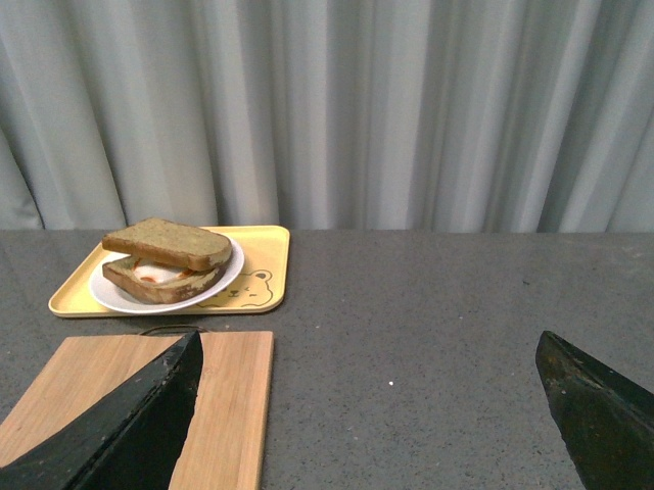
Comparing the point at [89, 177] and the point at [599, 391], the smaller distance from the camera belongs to the point at [599, 391].
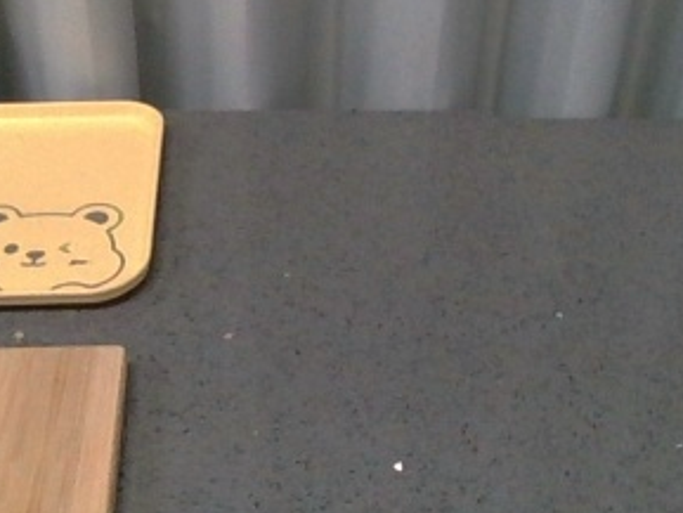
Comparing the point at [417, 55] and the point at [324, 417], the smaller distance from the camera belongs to the point at [324, 417].
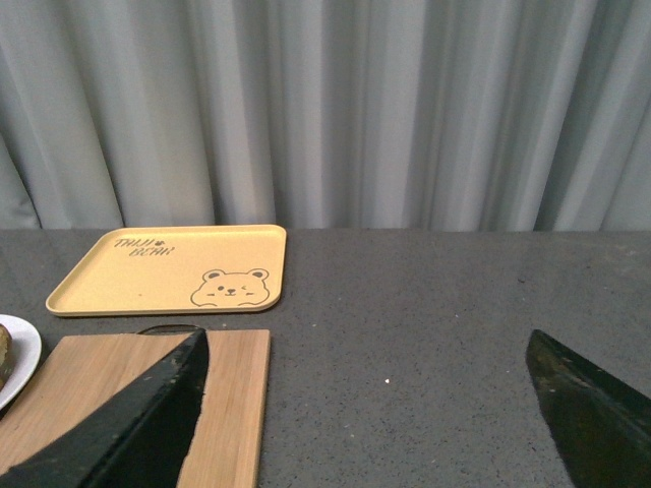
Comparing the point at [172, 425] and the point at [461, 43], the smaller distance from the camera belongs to the point at [172, 425].
